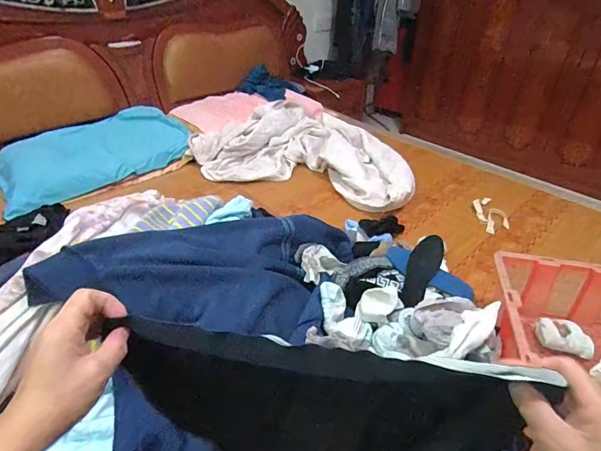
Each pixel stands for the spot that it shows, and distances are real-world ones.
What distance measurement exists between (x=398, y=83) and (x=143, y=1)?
5.414 ft

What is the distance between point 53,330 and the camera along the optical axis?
303 mm

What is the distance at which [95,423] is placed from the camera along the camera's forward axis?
57.5 cm

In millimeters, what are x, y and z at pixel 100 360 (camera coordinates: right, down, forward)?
(-164, 111, 312)

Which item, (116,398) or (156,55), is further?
(156,55)

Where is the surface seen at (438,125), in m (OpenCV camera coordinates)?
(0.909, -0.659, 2.499)

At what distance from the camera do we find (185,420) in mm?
597

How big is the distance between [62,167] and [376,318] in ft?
3.863

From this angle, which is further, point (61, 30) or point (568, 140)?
point (568, 140)

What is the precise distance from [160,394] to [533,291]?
82.0cm

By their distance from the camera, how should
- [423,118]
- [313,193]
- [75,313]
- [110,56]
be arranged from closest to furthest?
1. [75,313]
2. [313,193]
3. [110,56]
4. [423,118]

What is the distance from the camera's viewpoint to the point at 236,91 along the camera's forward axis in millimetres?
1904

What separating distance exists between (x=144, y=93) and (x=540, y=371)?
179.7cm

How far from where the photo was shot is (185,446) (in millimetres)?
589

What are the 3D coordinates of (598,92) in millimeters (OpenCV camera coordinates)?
(1398, -626, 1778)

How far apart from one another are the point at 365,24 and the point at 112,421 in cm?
251.2

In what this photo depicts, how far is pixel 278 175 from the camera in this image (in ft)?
4.600

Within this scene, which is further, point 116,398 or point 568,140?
point 568,140

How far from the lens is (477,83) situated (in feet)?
7.373

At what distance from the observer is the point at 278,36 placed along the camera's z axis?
2143mm

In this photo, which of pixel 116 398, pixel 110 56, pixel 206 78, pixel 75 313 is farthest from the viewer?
pixel 206 78

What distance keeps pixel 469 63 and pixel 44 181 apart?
2250mm

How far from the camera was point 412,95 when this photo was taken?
258.3 cm
